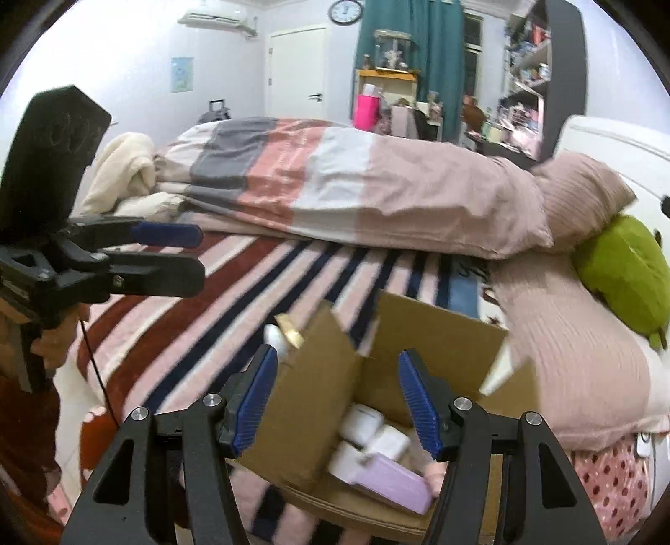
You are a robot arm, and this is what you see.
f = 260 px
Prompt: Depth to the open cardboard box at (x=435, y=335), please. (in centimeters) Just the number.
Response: 22.1

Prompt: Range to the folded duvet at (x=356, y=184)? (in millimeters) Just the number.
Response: 556

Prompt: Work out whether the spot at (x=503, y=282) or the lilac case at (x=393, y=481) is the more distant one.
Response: spot at (x=503, y=282)

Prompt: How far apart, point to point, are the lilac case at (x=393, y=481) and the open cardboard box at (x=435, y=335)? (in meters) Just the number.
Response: 0.154

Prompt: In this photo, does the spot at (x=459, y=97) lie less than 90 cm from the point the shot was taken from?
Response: no

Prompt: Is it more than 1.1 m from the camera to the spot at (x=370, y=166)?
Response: no

